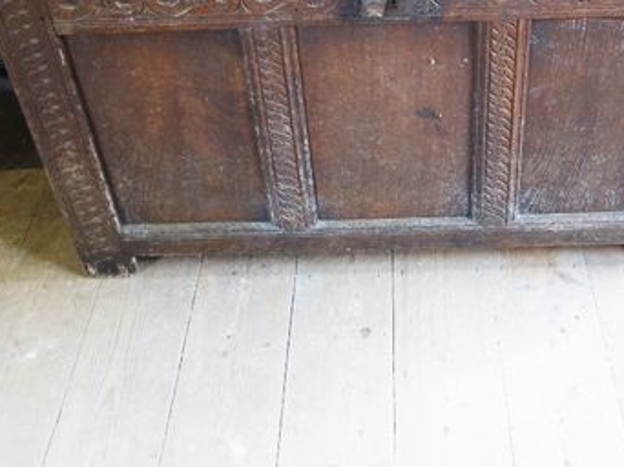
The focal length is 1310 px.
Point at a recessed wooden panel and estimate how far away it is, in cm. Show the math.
Pixel: (172, 124)
Edge pixels: (117, 35), (232, 219)
Size in pixels = √((232 − 117)² + (219 − 35)²) = 217 px
Actual size ≈ 36.1 cm
Distance from the camera = focal length × actual size ÷ size in pixels = 1310 × 36.1 ÷ 217 = 217.9 cm
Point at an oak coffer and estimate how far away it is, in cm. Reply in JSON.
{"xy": [385, 20], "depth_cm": 203.7}
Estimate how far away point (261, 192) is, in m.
2.27
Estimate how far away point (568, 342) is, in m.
2.27
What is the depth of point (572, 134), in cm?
220.0
